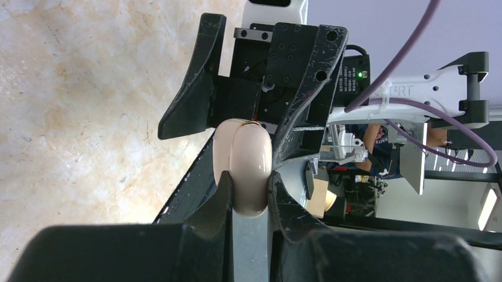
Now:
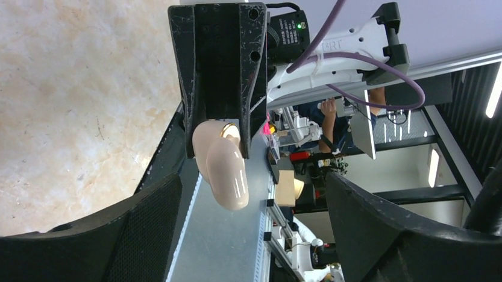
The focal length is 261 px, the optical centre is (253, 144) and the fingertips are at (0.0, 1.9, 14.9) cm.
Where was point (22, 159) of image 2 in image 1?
[75, 159]
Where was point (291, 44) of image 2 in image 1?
[348, 92]
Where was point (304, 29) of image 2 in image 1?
[365, 79]
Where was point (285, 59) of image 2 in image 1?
[343, 102]
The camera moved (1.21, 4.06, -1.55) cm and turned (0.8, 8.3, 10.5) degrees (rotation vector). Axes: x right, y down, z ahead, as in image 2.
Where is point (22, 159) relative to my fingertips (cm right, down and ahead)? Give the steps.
Match in image 1: (75, 159)
Lens distortion: small
Without the rotation = (75, 159) rotated by (-0.8, -8.3, -10.5) degrees = (20, 205)
Shift in y = 205 − 159 = 46 px
Pixels from centre = 205 − 144 = 61 px
Depth = (focal length × move down − pixels from centre × move ahead) / shift = (261 × 4.06 − 61 × (-1.55)) / 46 = (1059.66 − (-94.55)) / 46 = 1154.21 / 46 = 25.1 cm
Right of the camera ≈ -22.6 cm
Down from the camera ≈ 1.4 cm
Offset = (right, down, depth) − fingertips = (-22.6, 1.4, 25.1) − (0.0, 1.9, 14.9) = (-22.6, -0.5, 10.2) cm
Is that point where the fingertips would close? no
